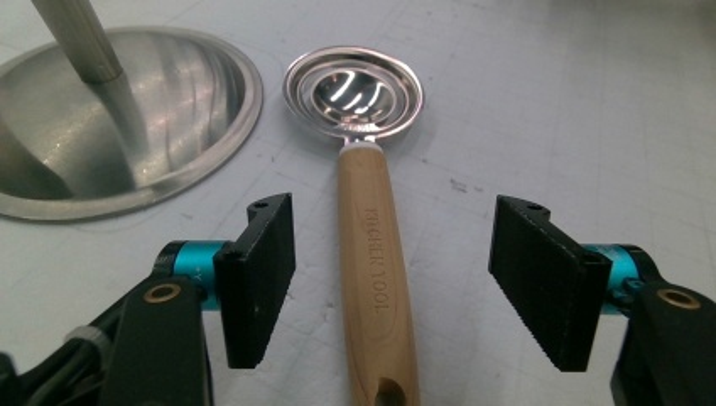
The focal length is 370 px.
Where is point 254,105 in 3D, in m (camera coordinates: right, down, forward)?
(-0.057, -0.053, 0.199)

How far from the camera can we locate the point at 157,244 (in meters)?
0.146

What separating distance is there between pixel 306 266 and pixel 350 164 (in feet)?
0.153

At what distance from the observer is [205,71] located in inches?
8.17

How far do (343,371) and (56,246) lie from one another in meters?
0.122

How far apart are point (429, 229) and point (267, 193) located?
75 millimetres

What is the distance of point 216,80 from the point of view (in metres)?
0.205

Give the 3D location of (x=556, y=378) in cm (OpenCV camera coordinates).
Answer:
(6.9, 6.1, 12.6)

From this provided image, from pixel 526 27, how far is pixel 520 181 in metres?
0.173

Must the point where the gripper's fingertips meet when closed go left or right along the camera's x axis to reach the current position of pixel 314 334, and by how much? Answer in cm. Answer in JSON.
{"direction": "left", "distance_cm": 2.5}

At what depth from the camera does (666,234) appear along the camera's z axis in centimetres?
17.0

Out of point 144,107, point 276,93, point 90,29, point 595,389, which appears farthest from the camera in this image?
point 276,93

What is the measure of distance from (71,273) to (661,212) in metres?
0.260

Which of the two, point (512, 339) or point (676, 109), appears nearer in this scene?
point (512, 339)

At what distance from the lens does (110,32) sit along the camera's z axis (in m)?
0.224

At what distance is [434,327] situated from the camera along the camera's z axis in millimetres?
134

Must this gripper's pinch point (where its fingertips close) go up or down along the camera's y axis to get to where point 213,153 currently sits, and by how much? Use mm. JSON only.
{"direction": "up", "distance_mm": 31}

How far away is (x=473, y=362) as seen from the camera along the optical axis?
127 mm

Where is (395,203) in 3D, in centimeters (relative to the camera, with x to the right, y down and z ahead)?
(1.7, 0.0, 16.9)

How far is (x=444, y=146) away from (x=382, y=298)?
104 mm

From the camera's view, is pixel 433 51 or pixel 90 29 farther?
pixel 433 51

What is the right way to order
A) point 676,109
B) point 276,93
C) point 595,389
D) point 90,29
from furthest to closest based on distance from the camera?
point 676,109
point 276,93
point 90,29
point 595,389

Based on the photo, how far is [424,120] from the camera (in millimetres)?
207

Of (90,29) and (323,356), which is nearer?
(323,356)

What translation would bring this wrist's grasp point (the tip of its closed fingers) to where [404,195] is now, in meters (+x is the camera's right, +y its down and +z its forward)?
(0.012, -0.011, 0.059)

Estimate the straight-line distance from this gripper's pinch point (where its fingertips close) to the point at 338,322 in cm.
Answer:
4.4

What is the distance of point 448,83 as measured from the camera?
23.2 cm
